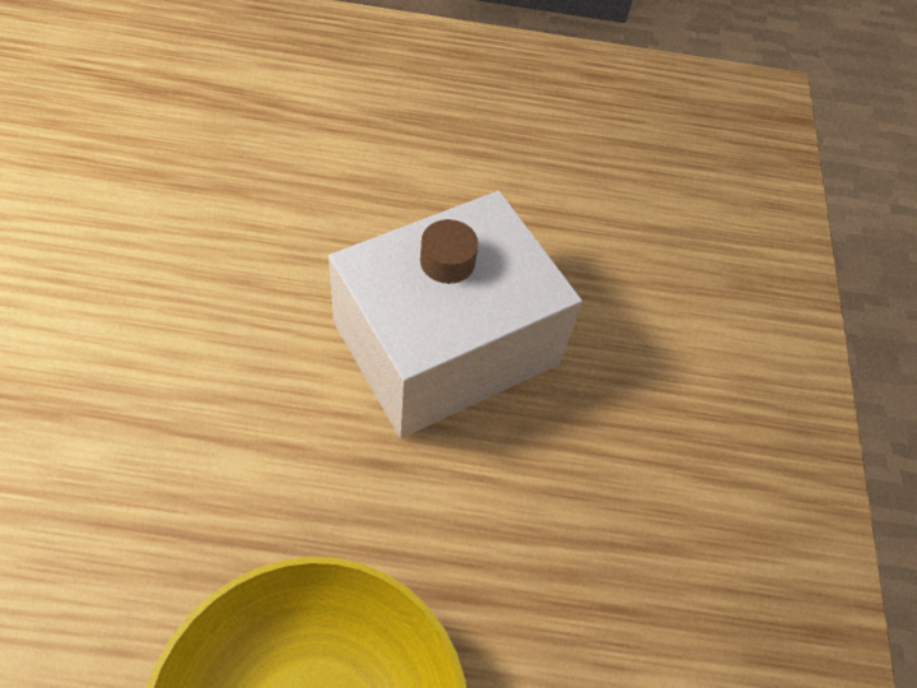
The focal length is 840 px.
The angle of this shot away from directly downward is 32°.
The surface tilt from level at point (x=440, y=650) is 66°.
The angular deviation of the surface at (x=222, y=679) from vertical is 50°.
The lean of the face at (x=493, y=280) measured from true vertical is 90°.
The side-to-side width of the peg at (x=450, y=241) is 3 centimeters.
